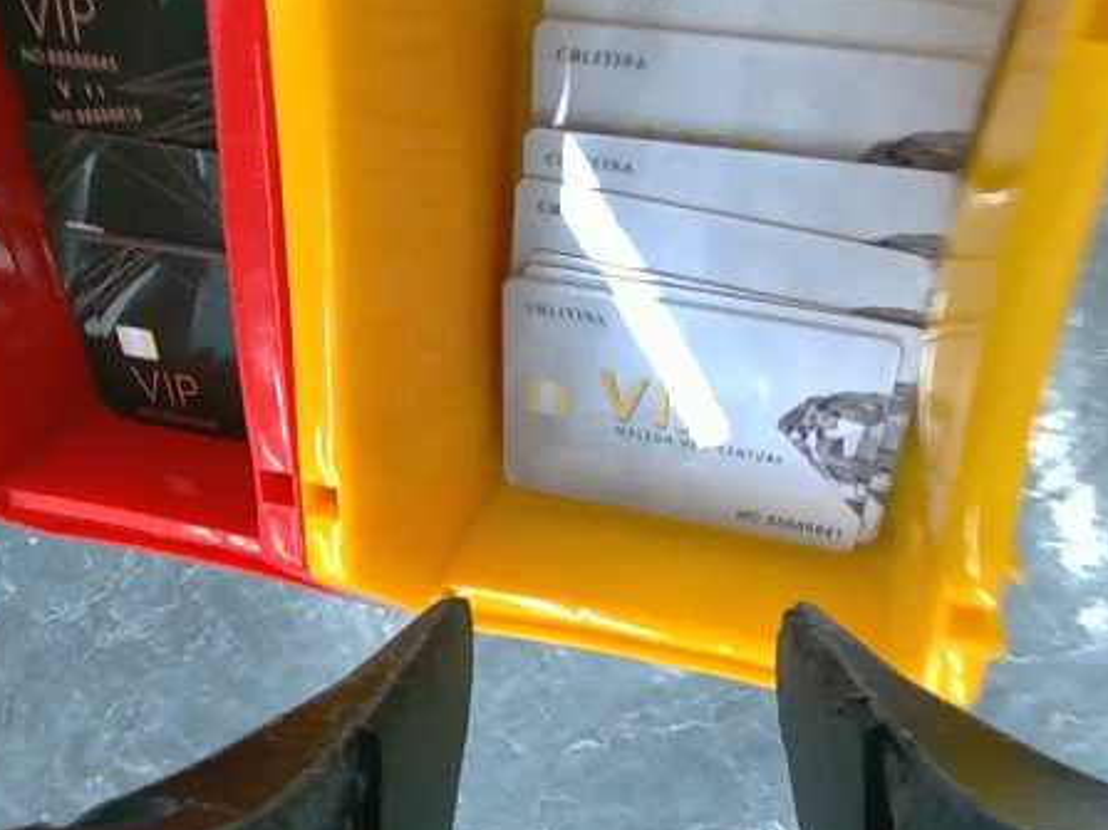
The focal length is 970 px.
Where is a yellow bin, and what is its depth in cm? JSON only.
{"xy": [405, 16], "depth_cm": 15.7}
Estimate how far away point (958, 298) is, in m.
0.174
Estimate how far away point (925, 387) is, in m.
0.199
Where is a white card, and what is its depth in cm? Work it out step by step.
Location: (863, 201)
Endpoints: (525, 157), (953, 213)
Span in pixels = sqrt((953 - 525)**2 + (213 - 157)**2) = 432 px
True span ~ 8.6 cm
Depth = focal length * true span / span in pixels = 970 * 8.6 / 432 = 19.3 cm
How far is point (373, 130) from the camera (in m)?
0.156
